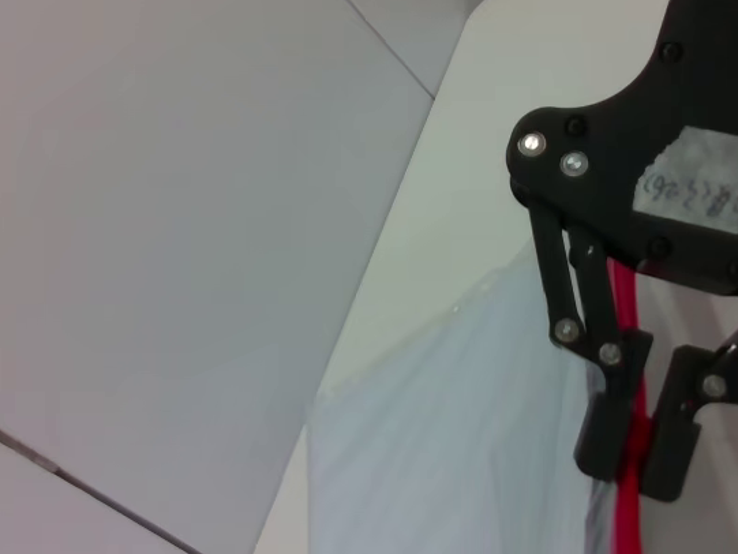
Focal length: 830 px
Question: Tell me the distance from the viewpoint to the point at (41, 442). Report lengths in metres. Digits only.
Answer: 0.368

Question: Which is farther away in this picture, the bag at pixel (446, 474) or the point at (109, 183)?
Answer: point at (109, 183)

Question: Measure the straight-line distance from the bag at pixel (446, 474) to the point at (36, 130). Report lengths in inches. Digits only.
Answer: 9.7

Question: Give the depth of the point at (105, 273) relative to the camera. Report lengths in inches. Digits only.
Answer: 15.9

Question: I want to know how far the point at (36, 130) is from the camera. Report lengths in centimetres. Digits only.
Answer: 39.3

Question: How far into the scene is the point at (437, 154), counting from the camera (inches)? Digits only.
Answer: 22.5

